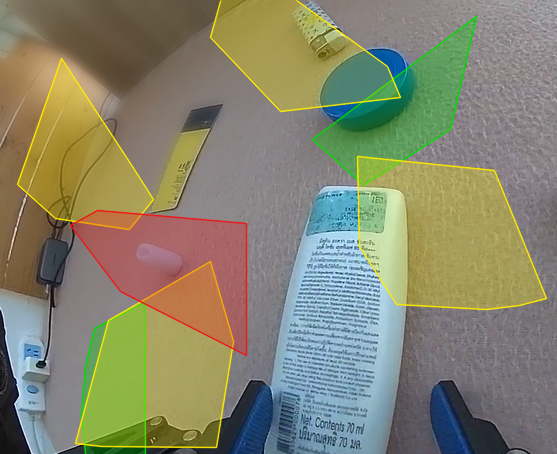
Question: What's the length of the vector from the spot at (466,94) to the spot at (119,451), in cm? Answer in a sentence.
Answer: It comes to 22.4 cm.

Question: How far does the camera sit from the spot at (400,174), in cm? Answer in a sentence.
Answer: It's roughly 14.8 cm from the lens.

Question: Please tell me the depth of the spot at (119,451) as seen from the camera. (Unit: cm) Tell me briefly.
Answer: About 12.4 cm from the camera.

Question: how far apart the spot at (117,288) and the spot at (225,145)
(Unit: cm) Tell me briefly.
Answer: Close to 16.7 cm.

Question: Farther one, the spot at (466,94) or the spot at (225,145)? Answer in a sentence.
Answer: The farther one is the spot at (225,145).

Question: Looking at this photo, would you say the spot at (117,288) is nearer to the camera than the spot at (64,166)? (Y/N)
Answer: Y

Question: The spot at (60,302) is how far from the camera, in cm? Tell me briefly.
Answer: Roughly 45.4 cm from the viewpoint.

